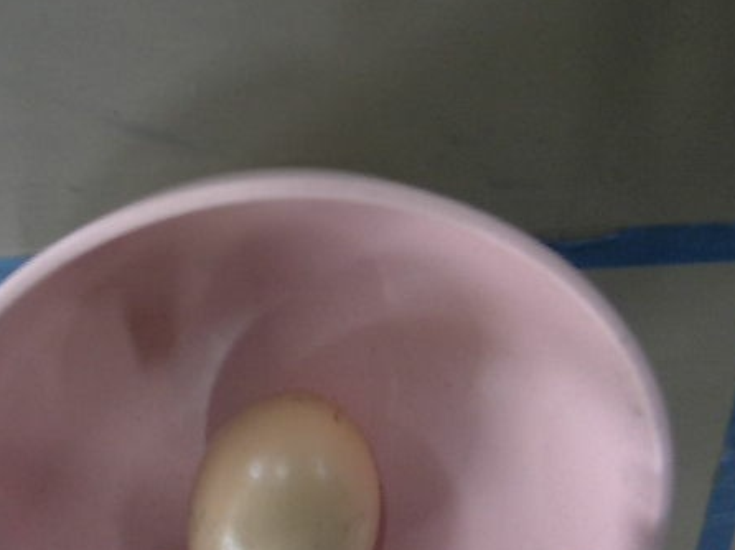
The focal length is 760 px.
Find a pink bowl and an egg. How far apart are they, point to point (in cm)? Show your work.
Pink bowl: pixel (473, 372), depth ≈ 17.0 cm
Egg: pixel (282, 514), depth ≈ 16.1 cm
Gap in the image plane ≈ 5.2 cm
Depth gap = 17.0 − 16.1 = 0.9 cm
Total distance = √(gap in the image plane² + depth gap²) = √(5.2² + 0.9²) = 5.3 cm
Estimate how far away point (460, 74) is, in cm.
15.5
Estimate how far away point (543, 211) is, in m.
0.168
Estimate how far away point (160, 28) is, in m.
0.150
